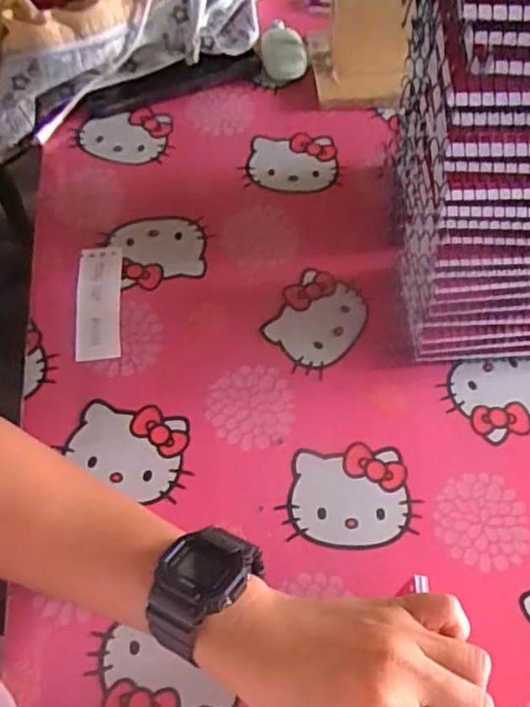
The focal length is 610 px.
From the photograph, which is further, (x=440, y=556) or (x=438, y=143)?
(x=440, y=556)

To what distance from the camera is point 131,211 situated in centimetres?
55.6

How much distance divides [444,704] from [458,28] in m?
0.289

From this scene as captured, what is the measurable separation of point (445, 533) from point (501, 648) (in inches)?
3.06

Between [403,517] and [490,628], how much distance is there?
0.087 meters

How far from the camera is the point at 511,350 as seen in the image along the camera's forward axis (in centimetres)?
43.7

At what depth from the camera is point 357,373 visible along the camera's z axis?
44.5 centimetres

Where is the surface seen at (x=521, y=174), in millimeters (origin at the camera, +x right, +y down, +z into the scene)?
(136, -91, 330)

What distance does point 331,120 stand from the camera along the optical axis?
0.603 metres

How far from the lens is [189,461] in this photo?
0.411m

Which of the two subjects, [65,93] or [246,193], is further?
[65,93]

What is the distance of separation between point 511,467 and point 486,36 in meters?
0.250

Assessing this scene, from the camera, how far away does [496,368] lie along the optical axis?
44.2 centimetres

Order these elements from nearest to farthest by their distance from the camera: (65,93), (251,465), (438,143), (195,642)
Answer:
(195,642)
(438,143)
(251,465)
(65,93)

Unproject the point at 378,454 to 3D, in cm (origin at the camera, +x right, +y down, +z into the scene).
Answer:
(7.9, 7.1, 40.5)

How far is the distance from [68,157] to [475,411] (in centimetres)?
41.9

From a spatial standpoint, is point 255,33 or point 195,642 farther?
point 255,33

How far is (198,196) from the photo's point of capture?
1.830ft

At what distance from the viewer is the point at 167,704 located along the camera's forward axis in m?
0.321

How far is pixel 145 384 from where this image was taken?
1.473 feet

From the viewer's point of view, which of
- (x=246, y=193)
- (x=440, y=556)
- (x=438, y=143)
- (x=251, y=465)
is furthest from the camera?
(x=246, y=193)

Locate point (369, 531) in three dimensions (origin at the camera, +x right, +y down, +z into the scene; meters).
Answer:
(0.068, 0.116, 0.374)

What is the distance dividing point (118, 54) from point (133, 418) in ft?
1.138
